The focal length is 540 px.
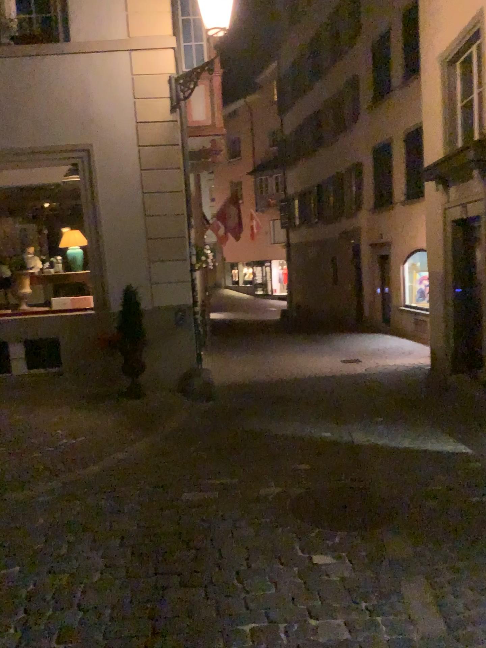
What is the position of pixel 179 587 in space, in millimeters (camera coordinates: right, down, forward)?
(-311, 1353, 2697)

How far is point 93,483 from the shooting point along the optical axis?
4242mm

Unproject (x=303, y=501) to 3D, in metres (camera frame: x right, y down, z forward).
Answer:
(0.43, 1.29, 3.78)

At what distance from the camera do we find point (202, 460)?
4.71 m

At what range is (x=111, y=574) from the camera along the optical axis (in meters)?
2.84

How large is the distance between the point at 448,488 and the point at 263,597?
6.15 feet

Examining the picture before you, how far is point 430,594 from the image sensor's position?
2586 mm

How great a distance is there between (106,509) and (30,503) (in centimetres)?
59

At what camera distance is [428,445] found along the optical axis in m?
4.65

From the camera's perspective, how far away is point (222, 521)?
348cm

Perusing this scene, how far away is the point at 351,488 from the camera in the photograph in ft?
13.1

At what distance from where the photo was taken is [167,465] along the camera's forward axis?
4625 mm

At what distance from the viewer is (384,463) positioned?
4.45 meters

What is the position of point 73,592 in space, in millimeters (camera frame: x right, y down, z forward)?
(-837, 1369, 2678)
